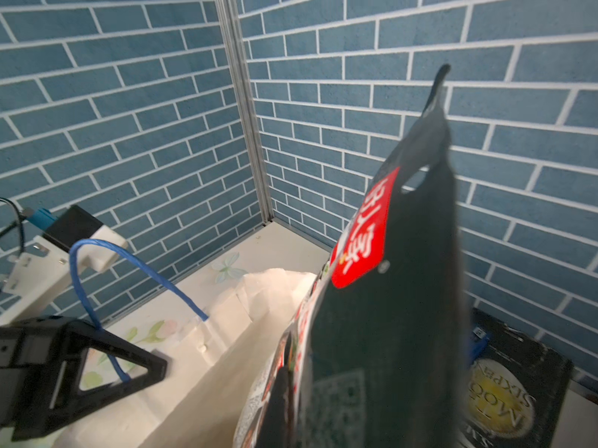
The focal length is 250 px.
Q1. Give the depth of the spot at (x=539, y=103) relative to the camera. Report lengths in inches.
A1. 12.3

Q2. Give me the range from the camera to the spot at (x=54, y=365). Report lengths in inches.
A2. 6.0

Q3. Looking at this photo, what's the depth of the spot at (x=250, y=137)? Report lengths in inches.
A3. 28.9

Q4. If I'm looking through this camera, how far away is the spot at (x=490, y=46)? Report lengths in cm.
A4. 32.1

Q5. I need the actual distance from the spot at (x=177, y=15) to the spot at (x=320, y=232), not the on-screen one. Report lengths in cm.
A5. 56.9

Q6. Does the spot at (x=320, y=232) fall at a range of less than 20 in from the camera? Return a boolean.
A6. false

